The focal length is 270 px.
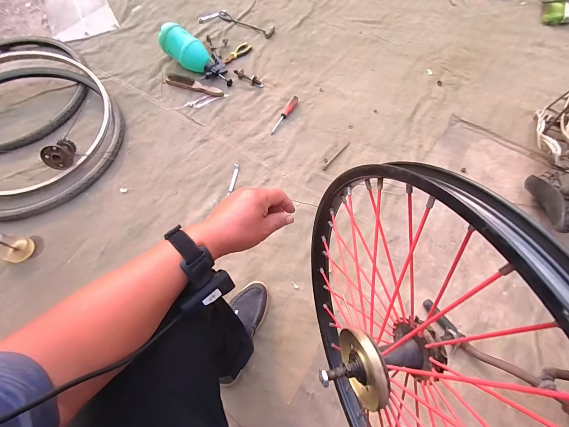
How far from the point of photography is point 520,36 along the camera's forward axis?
1.315m

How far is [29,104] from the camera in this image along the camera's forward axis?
1044 mm

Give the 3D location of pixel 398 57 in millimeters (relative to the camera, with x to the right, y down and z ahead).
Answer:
(507, -695, 1222)

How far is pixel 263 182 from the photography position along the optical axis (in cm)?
97.1

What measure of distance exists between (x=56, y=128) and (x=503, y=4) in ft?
6.982

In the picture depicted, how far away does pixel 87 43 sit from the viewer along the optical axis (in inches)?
44.69

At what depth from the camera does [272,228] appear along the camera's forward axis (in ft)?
1.258

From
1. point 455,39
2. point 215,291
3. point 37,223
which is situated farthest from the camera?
point 455,39

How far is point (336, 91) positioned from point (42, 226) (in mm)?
1172

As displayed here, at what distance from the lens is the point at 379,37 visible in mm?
1266

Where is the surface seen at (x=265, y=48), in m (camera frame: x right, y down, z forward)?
(-0.086, -0.741, 1.230)

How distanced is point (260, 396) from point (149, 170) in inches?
31.21

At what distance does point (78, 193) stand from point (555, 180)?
157.5cm

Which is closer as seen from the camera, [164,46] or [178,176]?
[178,176]

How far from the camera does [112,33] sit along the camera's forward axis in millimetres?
1192

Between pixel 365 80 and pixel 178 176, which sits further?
pixel 365 80

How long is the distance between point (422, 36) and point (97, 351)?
162.2cm

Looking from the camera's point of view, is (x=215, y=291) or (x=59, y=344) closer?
(x=59, y=344)

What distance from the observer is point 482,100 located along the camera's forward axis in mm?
1154

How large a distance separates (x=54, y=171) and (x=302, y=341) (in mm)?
1003

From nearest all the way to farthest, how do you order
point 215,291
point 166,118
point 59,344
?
point 59,344 → point 215,291 → point 166,118

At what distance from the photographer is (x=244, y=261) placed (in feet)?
2.829

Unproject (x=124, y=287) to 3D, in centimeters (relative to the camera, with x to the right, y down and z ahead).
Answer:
(-16.6, 7.6, 28.5)
